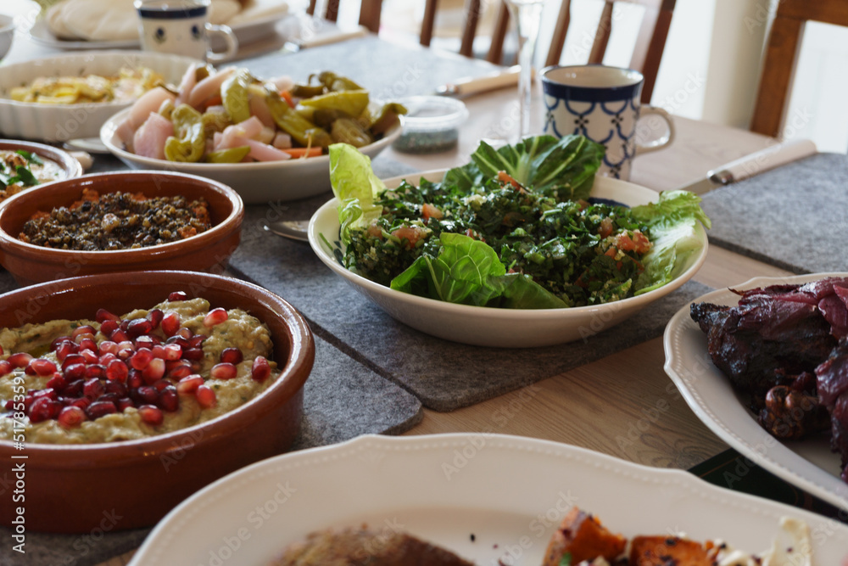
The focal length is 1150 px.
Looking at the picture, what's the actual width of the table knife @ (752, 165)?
1.7 centimetres.
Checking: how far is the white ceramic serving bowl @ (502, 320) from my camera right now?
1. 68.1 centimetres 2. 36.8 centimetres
1
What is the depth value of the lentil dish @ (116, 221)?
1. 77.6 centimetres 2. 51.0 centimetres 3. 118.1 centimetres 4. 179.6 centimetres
1
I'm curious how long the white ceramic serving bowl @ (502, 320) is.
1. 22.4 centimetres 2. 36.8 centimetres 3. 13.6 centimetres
1
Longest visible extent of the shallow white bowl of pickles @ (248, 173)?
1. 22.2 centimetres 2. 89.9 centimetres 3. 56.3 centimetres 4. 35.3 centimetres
1
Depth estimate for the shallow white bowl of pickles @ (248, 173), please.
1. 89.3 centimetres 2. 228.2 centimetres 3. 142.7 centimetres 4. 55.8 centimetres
1
